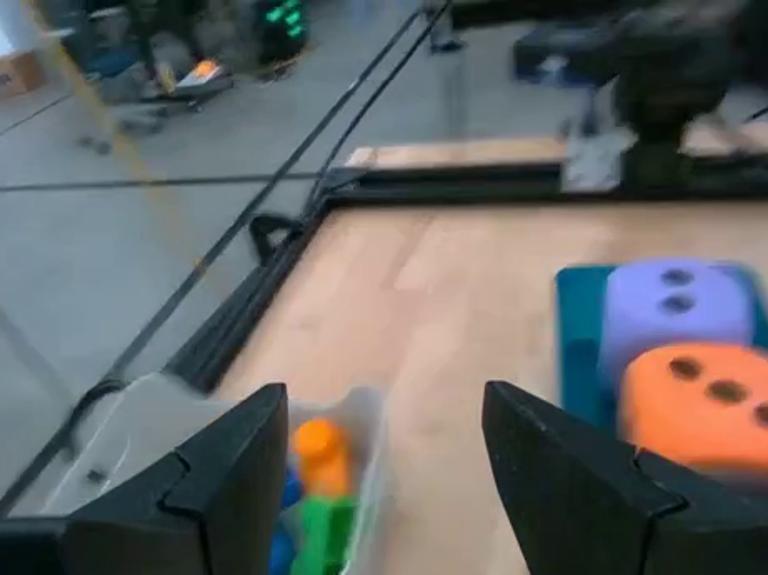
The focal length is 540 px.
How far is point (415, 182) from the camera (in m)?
0.679
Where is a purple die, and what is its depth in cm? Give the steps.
Position in the image: (677, 300)
Endpoints: (602, 332), (742, 285)
Span in the image = √((742 − 602)² + (332 − 285)²) = 148 px
Real span ≈ 8.9 cm
Distance from the camera = focal length × real span ÷ span in the image = 540 × 8.9 ÷ 148 = 32.5 cm
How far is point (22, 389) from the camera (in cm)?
203.7
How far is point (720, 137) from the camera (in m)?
0.592
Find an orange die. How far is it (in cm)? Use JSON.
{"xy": [717, 405], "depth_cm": 27.3}
